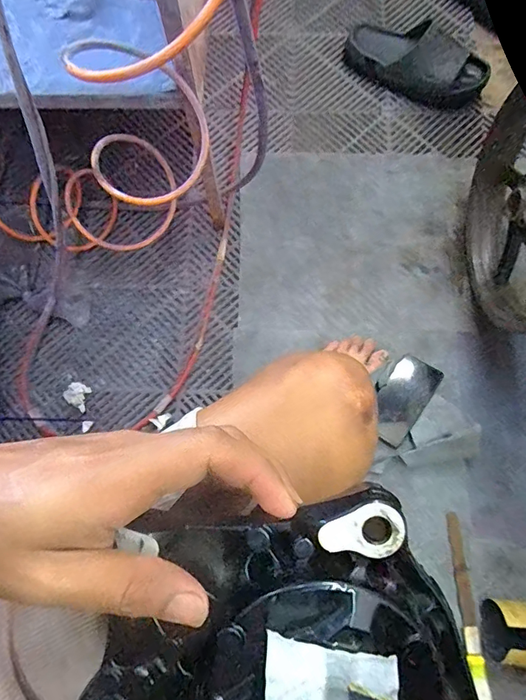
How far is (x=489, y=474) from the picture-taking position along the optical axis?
749 mm

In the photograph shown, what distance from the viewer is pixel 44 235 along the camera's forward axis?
829 millimetres

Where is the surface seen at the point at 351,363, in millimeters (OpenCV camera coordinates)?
(59, 9, 296)

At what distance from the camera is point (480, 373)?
30.78 inches

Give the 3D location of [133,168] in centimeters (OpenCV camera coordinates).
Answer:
(-25.6, -35.9, 89.0)

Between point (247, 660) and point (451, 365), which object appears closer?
point (247, 660)

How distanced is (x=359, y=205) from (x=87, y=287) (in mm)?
534

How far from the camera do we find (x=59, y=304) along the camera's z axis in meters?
0.795

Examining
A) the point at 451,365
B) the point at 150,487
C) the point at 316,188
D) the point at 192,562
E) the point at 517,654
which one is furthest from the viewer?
the point at 316,188

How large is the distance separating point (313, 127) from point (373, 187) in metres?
0.183

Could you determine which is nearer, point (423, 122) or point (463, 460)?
point (463, 460)

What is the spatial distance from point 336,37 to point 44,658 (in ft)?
3.657

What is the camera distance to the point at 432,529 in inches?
29.01

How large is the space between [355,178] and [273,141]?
0.176 metres

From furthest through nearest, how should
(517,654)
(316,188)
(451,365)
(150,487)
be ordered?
1. (316,188)
2. (451,365)
3. (517,654)
4. (150,487)

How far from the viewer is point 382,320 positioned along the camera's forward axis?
814 millimetres

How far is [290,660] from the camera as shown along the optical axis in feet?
0.536

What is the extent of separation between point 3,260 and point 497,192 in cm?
88.9

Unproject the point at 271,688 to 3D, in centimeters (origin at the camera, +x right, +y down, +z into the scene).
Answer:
(0.3, 12.2, 16.2)

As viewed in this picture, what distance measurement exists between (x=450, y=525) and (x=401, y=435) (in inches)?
7.03

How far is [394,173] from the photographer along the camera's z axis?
86.6cm

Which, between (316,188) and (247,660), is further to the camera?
(316,188)

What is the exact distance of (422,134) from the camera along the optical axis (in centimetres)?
89.6
